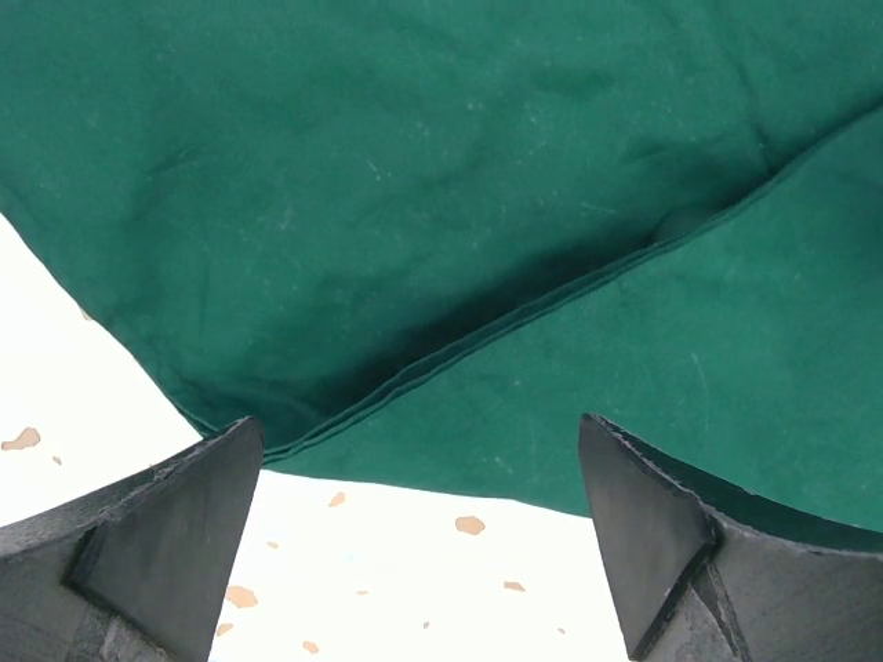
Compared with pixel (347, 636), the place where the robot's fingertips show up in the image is higher.
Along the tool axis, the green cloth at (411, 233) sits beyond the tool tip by 0.11 metres.
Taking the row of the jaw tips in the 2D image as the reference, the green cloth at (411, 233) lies above it.
